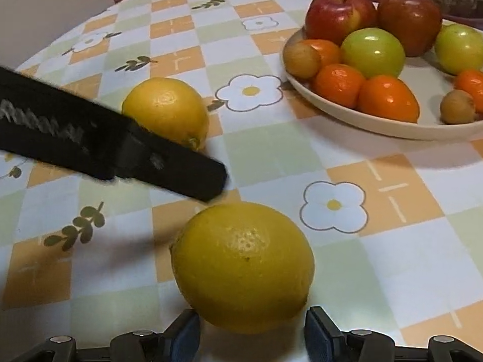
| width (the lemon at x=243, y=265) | 48 millimeters. |
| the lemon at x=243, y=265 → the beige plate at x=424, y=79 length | 252 millimeters. |
